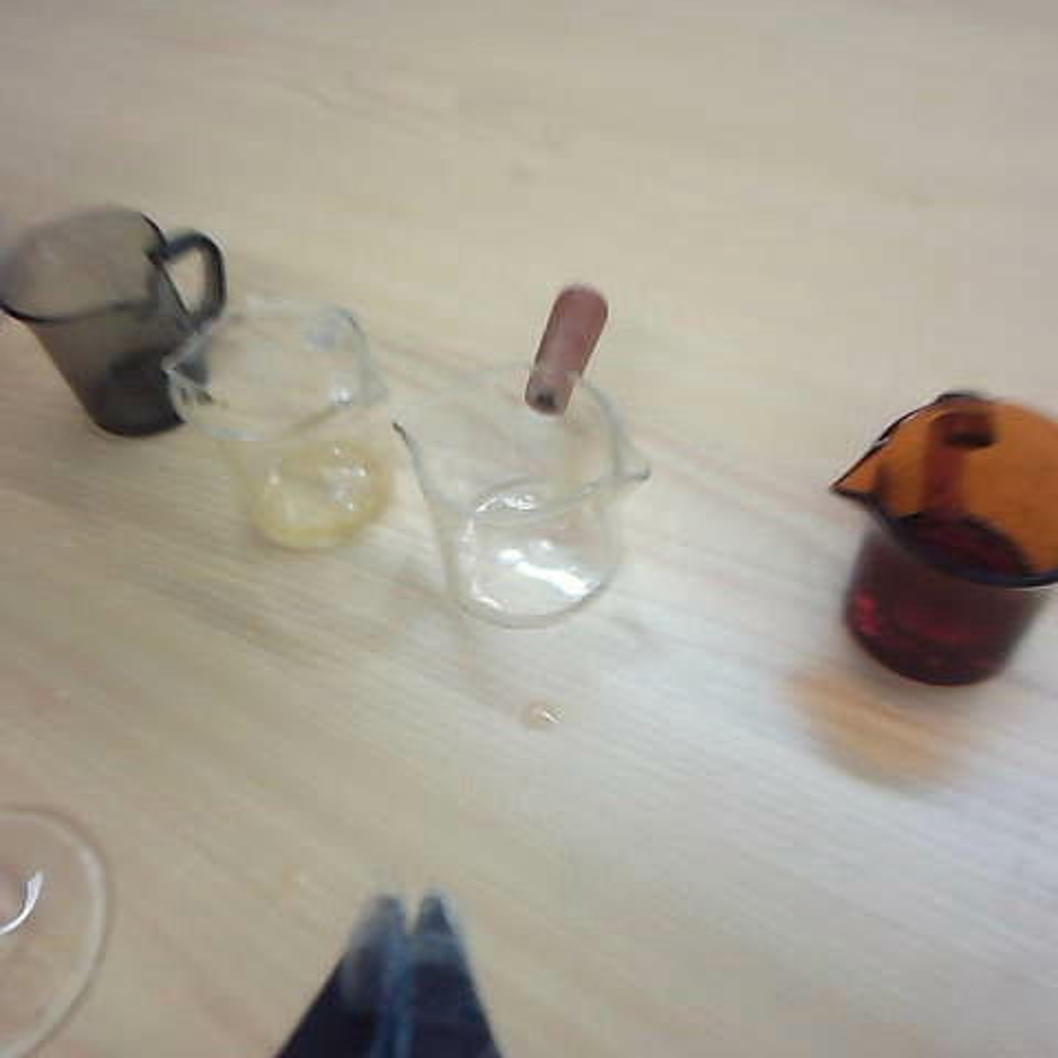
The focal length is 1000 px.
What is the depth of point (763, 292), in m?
0.39
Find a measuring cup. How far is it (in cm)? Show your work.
Position in the image: (521, 483)
Edge pixels: (433, 523), (639, 456)
Apparent size = sqrt((639 - 433)**2 + (523 - 456)**2) = 217 px
Physical size ~ 7.5 cm
Distance from the camera = focal length * physical size / apparent size = 1000 * 7.5 / 217 = 34.6 cm
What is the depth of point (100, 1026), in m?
0.26
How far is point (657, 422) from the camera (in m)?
0.36
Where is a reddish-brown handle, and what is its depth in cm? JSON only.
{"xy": [578, 309], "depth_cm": 33.0}
